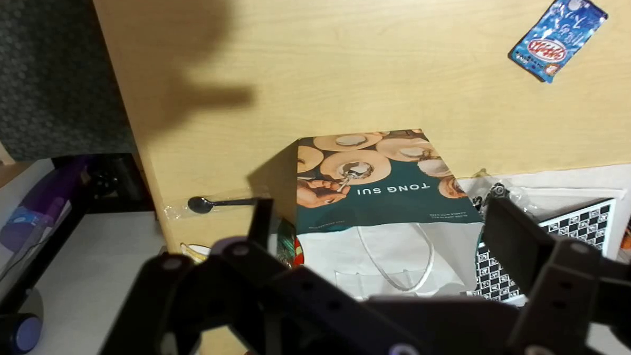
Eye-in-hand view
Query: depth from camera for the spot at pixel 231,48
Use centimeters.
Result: 58.0 centimeters
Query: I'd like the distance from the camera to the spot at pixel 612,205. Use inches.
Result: 30.0 inches
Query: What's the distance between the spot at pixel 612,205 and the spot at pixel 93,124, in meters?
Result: 1.111 meters
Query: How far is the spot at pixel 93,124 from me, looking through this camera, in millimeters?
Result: 883 millimeters
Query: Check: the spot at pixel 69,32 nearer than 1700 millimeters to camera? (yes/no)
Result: yes
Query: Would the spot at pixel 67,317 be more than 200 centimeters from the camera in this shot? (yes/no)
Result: no
